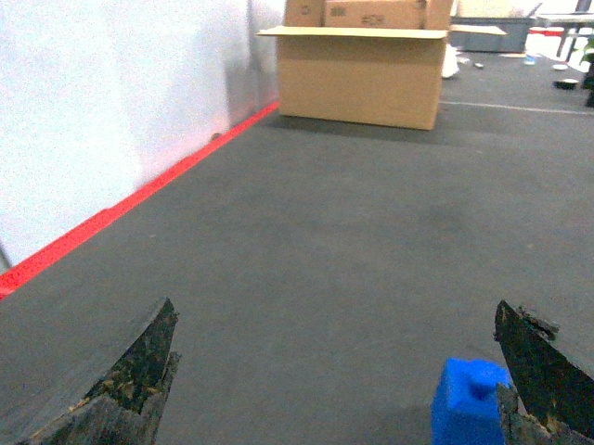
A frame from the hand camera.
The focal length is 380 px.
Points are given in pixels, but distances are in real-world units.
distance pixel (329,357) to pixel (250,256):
21.0 cm
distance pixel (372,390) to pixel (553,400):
30.0 cm
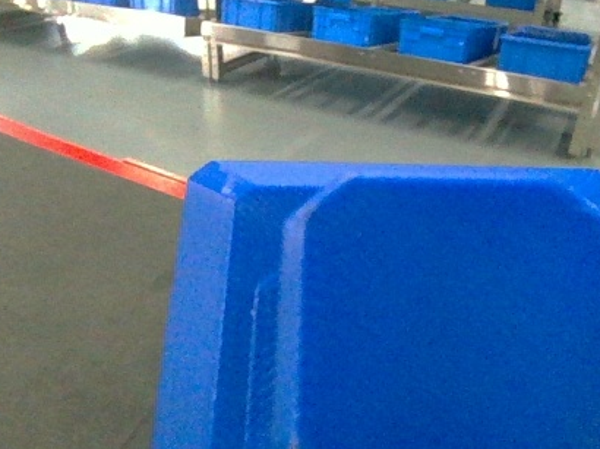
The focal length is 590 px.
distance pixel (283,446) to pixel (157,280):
42.7 cm
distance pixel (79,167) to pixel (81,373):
31.9 cm
